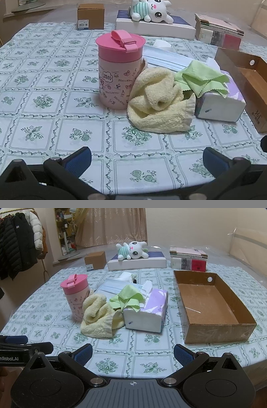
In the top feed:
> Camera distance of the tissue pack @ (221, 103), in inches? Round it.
13 inches
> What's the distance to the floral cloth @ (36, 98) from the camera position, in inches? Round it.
13 inches
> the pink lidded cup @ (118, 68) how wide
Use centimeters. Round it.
9 centimeters
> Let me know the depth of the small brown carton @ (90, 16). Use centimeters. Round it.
66 centimeters
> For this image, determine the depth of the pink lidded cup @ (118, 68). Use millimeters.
294 millimeters
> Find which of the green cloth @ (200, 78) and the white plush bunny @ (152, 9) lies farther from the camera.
the white plush bunny
